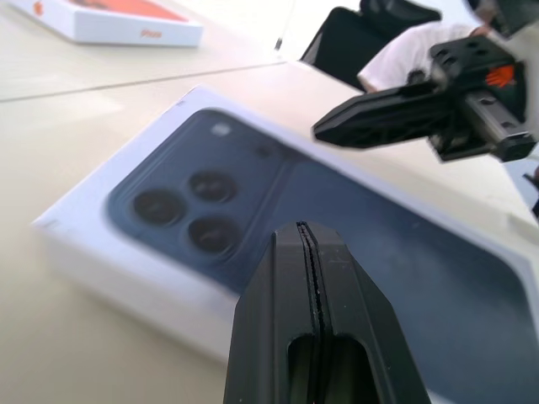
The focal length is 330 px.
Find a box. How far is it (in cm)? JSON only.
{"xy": [87, 21], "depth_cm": 30.3}
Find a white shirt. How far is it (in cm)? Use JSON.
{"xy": [382, 73], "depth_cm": 89.3}
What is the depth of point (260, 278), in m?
0.071
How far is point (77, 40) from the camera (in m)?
0.302
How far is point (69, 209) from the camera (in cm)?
10.4
